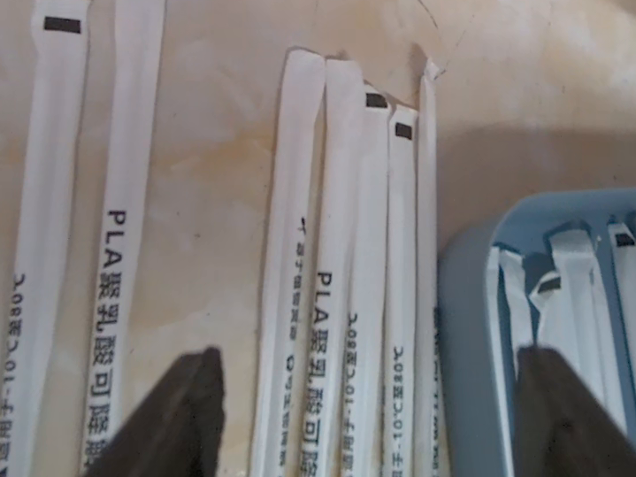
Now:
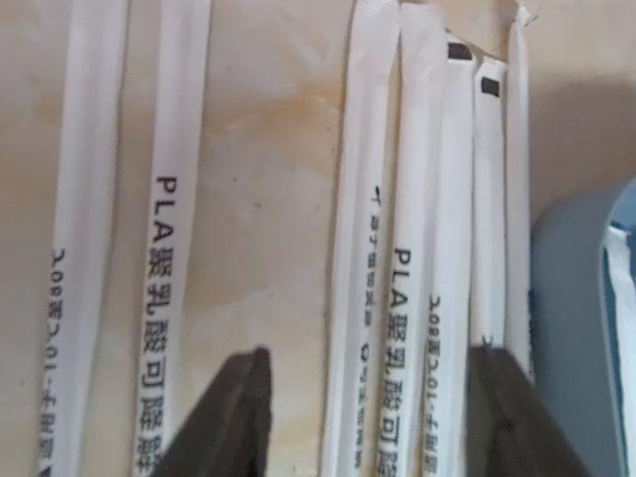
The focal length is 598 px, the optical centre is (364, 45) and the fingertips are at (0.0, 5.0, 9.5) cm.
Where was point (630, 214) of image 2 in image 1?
[527, 241]
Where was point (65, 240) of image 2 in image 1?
[25, 266]
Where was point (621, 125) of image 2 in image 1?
[518, 163]
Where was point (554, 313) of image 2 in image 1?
[455, 327]
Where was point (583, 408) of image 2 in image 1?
[477, 412]
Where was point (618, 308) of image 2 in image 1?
[513, 321]
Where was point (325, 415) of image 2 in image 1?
[254, 420]
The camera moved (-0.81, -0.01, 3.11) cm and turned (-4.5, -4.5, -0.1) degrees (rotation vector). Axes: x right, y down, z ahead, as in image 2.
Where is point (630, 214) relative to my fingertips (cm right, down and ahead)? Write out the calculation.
Same point in image 1: (527, 241)
Lens distortion: small
Without the rotation = (527, 241) rotated by (4.5, 4.5, 0.1) degrees = (574, 195)
Parallax in x = 574 - 630 = -56 px
Pixels from centre = 574 - 364 = 210 px
Depth = (focal length * move right - pixels from centre * move ahead) / parallax = (598 * (-0.81) - 210 * 3.11) / (-56) = (-484.38 - 653.1) / (-56) = -1137.48 / (-56) = 20.3 cm
Right of the camera ≈ 9.1 cm
Down from the camera ≈ 5.4 cm
Offset = (right, down, depth) - fingertips = (9.1, 5.4, 20.3) - (0.0, 5.0, 9.5) = (9.1, 0.4, 10.8) cm
Would closing now pinch that exact spot? no
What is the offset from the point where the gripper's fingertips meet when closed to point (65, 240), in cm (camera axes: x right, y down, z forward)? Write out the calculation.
Same point in image 1: (25, 266)
Lens distortion: small, but non-square pixels can throw off triangulation
Depth by eye ≈ 13.9 cm
Right of the camera ≈ -7.0 cm
Down from the camera ≈ 4.3 cm
Offset = (right, down, depth) - fingertips = (-7.0, 4.3, 13.9) - (0.0, 5.0, 9.5) = (-7.0, -0.7, 4.4) cm
Would closing now pinch that exact spot? no
